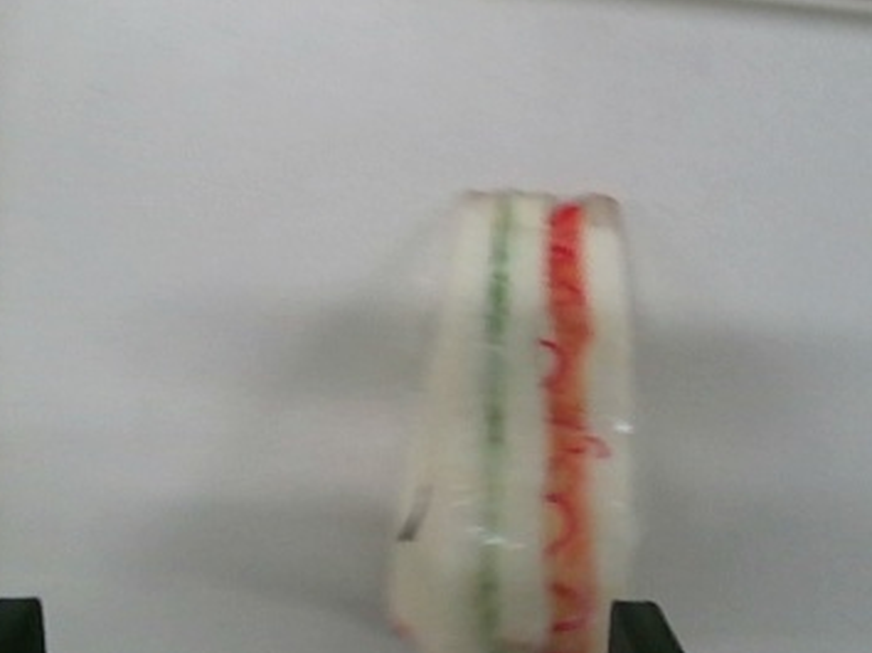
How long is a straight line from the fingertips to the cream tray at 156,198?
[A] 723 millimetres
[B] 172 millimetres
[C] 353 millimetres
B

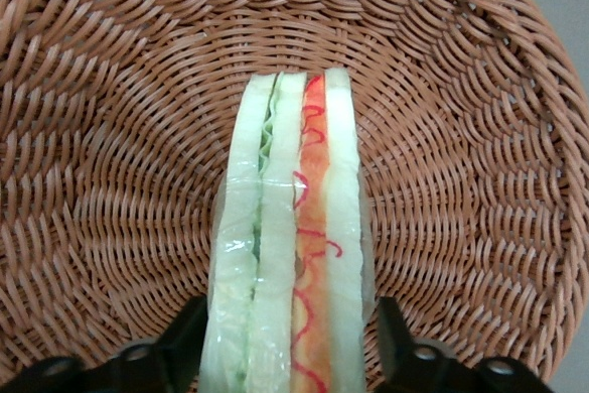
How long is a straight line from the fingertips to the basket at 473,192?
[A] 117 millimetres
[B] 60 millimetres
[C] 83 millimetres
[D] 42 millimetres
A

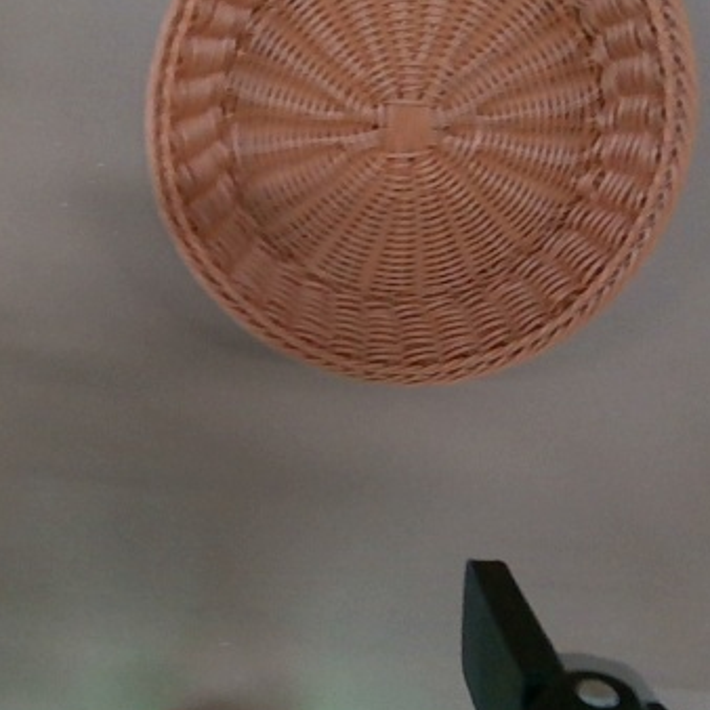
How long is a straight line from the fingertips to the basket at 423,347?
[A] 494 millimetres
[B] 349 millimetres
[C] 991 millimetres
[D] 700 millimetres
B

